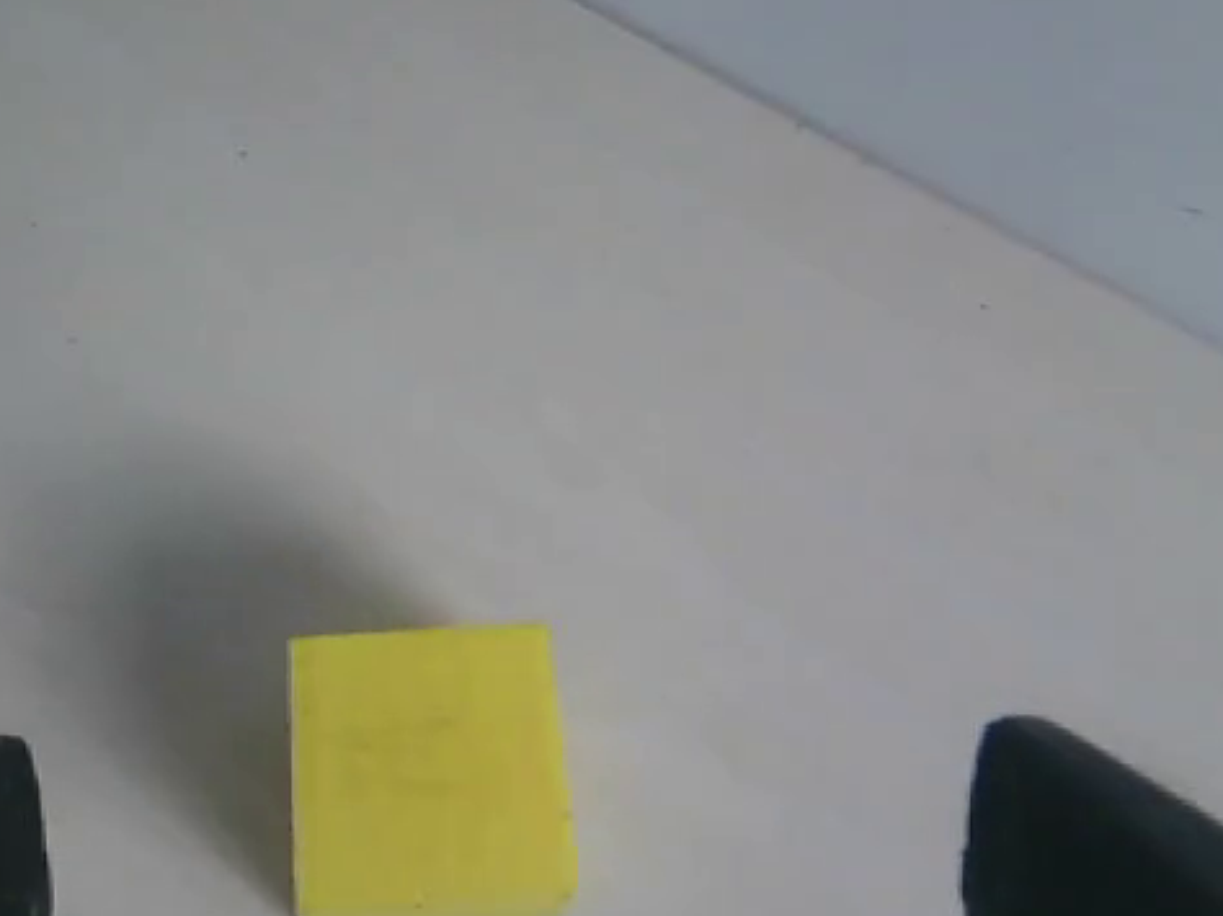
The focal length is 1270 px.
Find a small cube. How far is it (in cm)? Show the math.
Pixel: (429, 741)
Edges: (295, 790), (562, 768)
Apparent span = sqrt((562 - 295)^2 + (790 - 768)^2) = 268 px
Real span ≈ 5.8 cm
Depth = focal length * real span / apparent span = 1270 * 5.8 / 268 = 27.5 cm
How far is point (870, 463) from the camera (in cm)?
38.2
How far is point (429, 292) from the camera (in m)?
0.40
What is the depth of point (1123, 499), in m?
0.38
